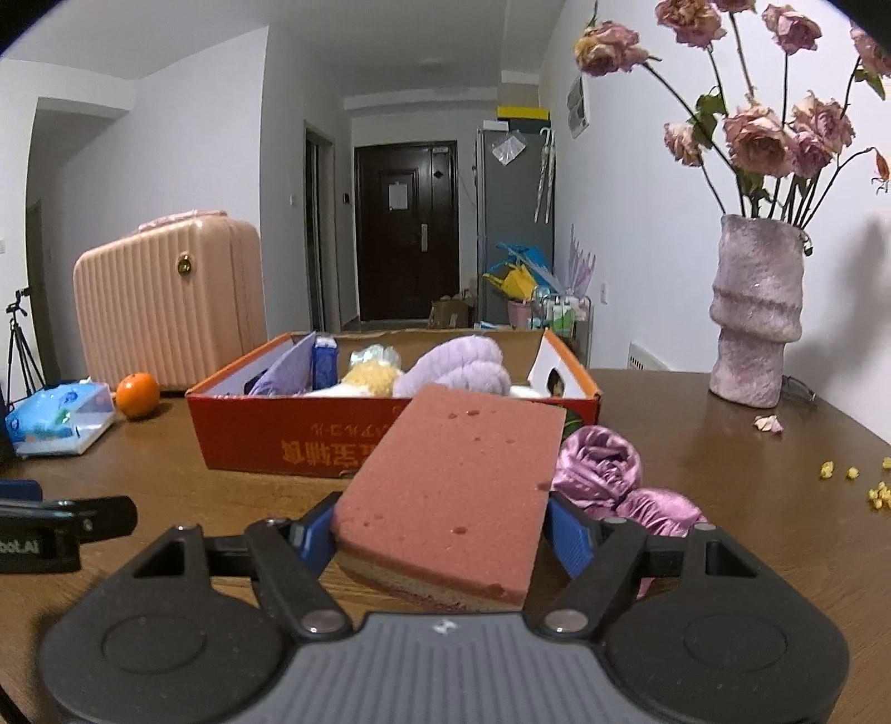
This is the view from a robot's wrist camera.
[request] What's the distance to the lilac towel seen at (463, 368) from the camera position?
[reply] The camera is 0.282 m from the lilac towel seen at (463, 368).
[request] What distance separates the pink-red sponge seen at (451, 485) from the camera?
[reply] Estimated at 0.133 m.
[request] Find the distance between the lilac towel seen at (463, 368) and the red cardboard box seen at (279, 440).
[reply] I'd say 0.150 m.
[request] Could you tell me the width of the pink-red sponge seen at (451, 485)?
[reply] Around 0.063 m, I'd say.
